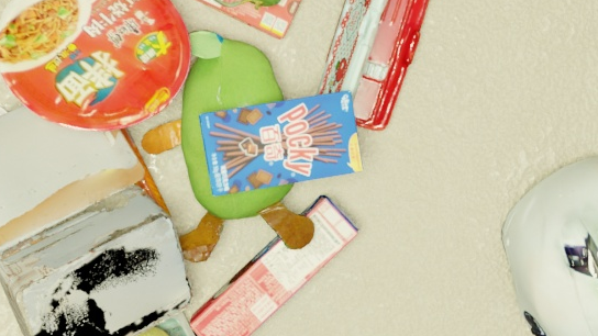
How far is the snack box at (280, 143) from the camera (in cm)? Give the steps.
Edges: (204, 154), (357, 130)
Actual size ≈ 15.7 cm
Size in pixels = √((357 − 204)² + (154 − 130)²) = 155 px
Focal length ≈ 1010 px
Depth = focal length × actual size ÷ size in pixels = 1010 × 15.7 ÷ 155 = 102.3 cm
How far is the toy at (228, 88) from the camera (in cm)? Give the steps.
Edges: (240, 41), (288, 247)
Actual size ≈ 22.8 cm
Size in pixels = √((288 − 240)² + (247 − 41)²) = 212 px
Depth = focal length × actual size ÷ size in pixels = 1010 × 22.8 ÷ 212 = 108.6 cm
